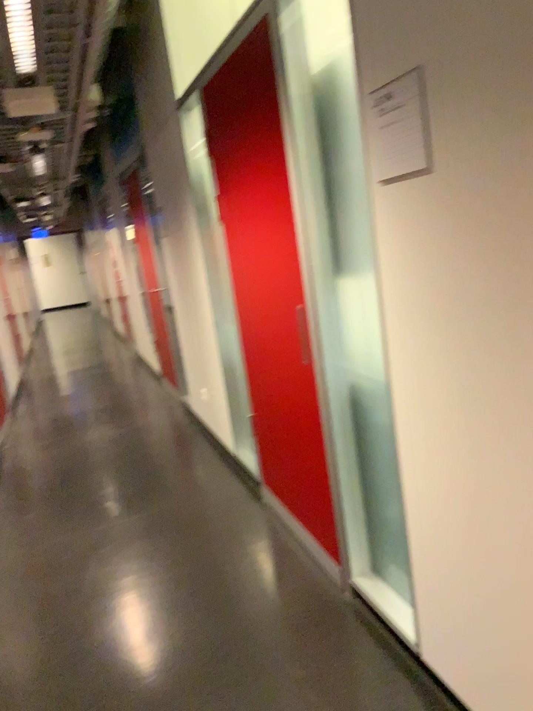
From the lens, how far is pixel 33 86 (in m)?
2.88

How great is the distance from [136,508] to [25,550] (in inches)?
23.5

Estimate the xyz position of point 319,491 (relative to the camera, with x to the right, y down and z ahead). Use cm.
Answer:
(23, 60, 247)

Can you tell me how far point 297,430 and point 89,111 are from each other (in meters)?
2.44

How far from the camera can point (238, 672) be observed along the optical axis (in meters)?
1.95

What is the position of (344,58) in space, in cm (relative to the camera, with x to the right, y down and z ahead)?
(23, -86, 175)

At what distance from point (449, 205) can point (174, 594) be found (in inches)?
76.1

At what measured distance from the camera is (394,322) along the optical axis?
1.62m

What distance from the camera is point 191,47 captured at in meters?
3.37

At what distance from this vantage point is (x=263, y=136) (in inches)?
89.4

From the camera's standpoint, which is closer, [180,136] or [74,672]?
[74,672]

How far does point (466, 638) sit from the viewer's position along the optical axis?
5.14 ft

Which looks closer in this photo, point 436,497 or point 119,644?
point 436,497

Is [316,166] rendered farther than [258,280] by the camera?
No

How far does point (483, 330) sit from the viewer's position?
123cm

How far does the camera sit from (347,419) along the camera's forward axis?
7.00 ft

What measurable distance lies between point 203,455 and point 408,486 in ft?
8.13

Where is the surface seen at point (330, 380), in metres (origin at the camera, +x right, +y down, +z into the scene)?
(0.23, 0.12, 2.11)

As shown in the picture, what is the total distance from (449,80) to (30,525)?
3.08 m

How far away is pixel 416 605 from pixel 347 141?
1.46 metres

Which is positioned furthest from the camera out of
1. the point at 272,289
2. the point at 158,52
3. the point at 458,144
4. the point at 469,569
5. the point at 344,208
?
the point at 158,52

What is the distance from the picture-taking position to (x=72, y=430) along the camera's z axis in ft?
16.1

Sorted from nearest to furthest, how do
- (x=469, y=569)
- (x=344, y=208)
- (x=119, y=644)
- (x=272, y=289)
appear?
(x=469, y=569) → (x=344, y=208) → (x=119, y=644) → (x=272, y=289)
